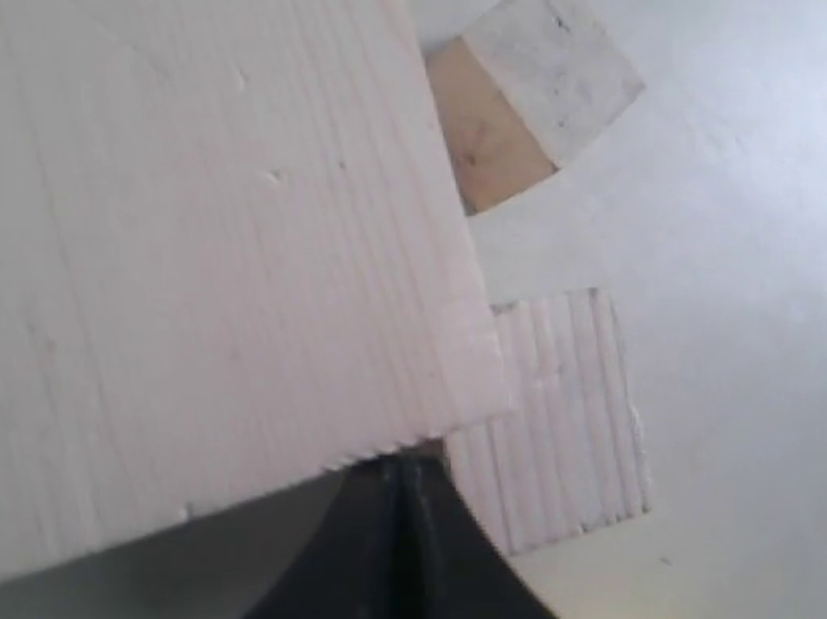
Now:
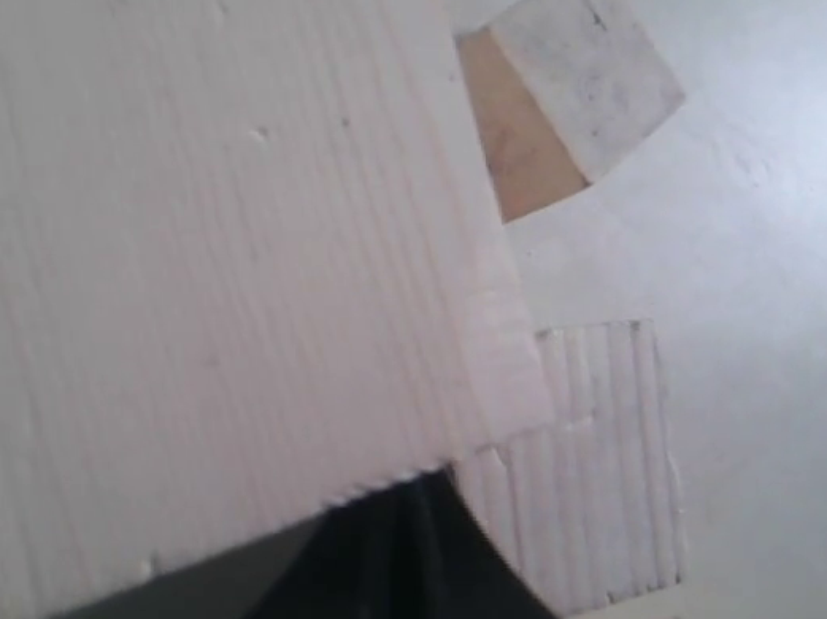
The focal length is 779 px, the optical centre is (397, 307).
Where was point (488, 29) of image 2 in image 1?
[461, 38]
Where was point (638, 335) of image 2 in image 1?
[597, 300]
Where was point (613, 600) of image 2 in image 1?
[586, 530]
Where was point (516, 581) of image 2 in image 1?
on the gripper
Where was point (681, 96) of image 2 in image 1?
[642, 85]
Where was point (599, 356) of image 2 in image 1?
[566, 321]
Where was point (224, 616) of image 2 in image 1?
[253, 560]
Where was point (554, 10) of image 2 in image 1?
[520, 16]
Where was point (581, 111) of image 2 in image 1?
[548, 106]
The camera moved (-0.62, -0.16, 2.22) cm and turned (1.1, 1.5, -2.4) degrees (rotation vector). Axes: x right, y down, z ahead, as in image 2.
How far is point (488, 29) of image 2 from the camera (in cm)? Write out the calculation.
Same point in image 1: (461, 38)
Lens distortion: small
Corrected for the turn = (461, 38) rotated by (-1.1, -1.5, 2.4) degrees = (451, 58)
Shift in x = 451 - 488 = -37 px
Pixels from centre = 451 - 397 = 54 px
Depth = (focal length · move right - pixels from centre · move ahead) / shift = (779 · (-0.62) - 54 · 2.22) / (-37) = (-482.98 - 119.88) / (-37) = -602.86 / (-37) = 16.3 cm
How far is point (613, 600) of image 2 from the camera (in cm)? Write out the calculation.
Same point in image 1: (586, 530)
Lens distortion: small
Corrected for the turn = (586, 530) rotated by (-1.1, -1.5, 2.4) degrees = (556, 552)
Shift in x = 556 - 613 = -57 px
Pixels from centre = 556 - 397 = 159 px
Depth = (focal length · move right - pixels from centre · move ahead) / shift = (779 · (-0.62) - 159 · 2.22) / (-57) = (-482.98 - 352.98) / (-57) = -835.96 / (-57) = 14.7 cm
